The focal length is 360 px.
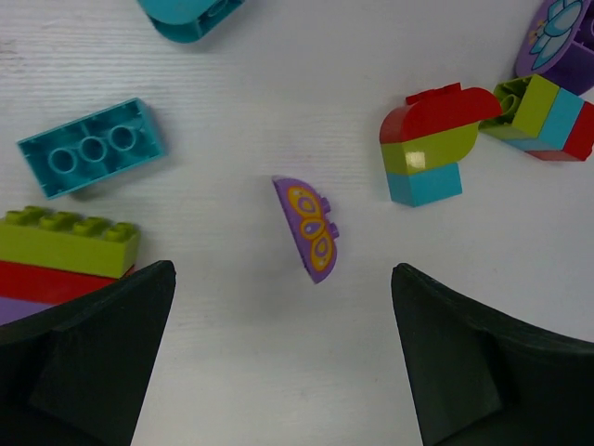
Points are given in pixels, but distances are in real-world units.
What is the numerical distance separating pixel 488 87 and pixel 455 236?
99 mm

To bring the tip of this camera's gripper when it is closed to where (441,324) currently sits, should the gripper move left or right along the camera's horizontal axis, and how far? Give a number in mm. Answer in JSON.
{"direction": "right", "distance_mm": 46}

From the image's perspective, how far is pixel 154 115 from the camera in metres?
0.205

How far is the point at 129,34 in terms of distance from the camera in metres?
0.195

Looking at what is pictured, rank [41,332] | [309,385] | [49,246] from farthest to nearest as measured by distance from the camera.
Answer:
[309,385] → [49,246] → [41,332]

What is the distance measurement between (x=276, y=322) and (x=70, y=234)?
13.2 cm

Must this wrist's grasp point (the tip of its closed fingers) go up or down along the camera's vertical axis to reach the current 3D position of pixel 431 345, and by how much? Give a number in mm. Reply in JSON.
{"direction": "down", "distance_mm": 17}

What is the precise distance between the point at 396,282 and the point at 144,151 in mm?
142

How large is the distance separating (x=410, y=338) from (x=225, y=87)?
6.52 inches

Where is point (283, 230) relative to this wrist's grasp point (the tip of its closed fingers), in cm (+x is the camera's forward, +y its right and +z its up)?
(8.0, -0.1, 1.6)

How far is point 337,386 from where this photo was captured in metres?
0.258

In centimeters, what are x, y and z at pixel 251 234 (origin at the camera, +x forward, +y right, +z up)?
(22.7, -2.6, -0.4)

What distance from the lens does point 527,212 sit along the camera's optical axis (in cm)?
25.5

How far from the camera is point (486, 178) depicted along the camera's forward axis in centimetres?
24.5

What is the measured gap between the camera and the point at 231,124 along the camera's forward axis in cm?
21.2

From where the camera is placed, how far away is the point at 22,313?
18.4 cm

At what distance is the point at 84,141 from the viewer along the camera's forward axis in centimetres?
18.3

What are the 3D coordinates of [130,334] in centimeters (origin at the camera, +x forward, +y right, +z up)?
(11.1, -5.0, -3.3)

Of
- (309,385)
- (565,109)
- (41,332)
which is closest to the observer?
(41,332)

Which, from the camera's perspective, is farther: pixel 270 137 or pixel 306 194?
pixel 270 137

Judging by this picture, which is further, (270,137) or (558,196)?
(558,196)

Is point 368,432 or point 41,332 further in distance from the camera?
point 368,432

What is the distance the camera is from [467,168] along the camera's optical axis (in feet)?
0.791

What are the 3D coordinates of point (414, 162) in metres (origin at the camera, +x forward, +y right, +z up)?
(0.202, 0.068, 0.037)

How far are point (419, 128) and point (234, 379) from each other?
0.197 metres

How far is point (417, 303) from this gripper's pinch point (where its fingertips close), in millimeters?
56

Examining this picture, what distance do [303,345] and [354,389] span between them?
0.177 ft
